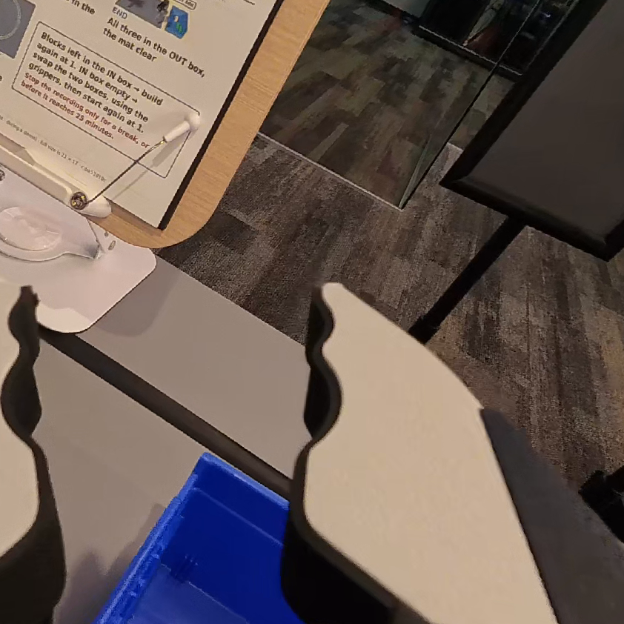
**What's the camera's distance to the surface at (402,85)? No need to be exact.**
I'd say 4.68 m.

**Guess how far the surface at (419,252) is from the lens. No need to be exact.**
It's 2.64 m away.

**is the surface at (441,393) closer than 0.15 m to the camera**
Yes.

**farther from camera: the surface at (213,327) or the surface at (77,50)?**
Looks like the surface at (213,327).

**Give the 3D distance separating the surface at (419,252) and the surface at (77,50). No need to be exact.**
The distance is about 2.34 m.

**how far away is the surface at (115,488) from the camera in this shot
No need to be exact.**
Estimated at 0.39 m.

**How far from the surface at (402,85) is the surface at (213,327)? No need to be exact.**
Roughly 4.50 m.

